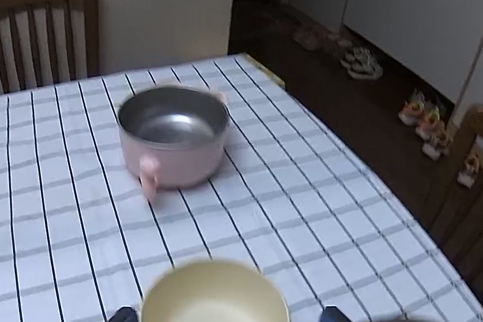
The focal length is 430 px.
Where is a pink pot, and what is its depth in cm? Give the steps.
Position in the image: (172, 128)
Endpoints: (123, 154), (229, 116)
Span in pixels = √((229 − 123)² + (154 − 116)²) = 113 px
Physical span ≈ 12.5 cm
Depth = focal length × physical span ÷ span in pixels = 430 × 12.5 ÷ 113 = 47.6 cm
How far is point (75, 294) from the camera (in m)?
0.373
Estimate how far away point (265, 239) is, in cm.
44.5
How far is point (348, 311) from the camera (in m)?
0.390
